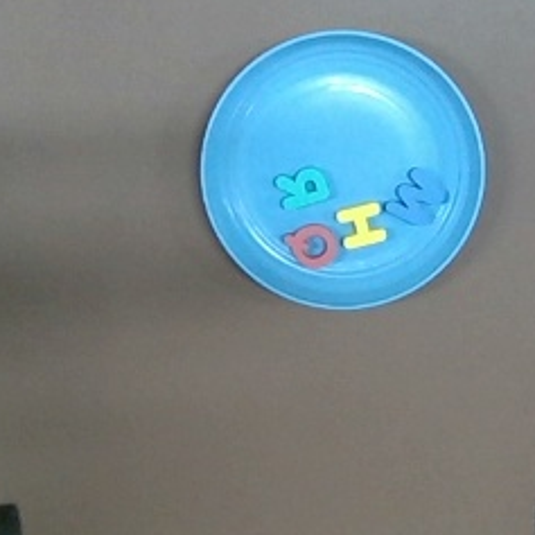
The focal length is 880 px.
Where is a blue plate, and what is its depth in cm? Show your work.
Pixel: (335, 102)
Edge pixels: (199, 170), (486, 170)
Apparent size = 486 - 199 = 287 px
Physical size: about 20.0 cm
Depth = focal length * physical size / apparent size = 880 * 20.0 / 287 = 61.3 cm
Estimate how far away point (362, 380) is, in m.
0.665
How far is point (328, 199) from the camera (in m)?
0.629
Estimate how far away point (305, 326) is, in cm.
65.7
